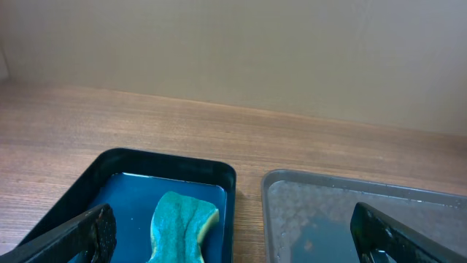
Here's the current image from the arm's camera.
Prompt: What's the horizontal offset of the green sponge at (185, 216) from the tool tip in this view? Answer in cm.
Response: Left by 5.3 cm

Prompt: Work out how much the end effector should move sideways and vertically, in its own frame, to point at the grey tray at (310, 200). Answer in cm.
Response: Right by 11.5 cm / down by 17.8 cm

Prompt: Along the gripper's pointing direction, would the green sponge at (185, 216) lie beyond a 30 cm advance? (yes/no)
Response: No

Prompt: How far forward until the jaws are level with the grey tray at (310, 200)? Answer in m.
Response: Approximately 0.205 m

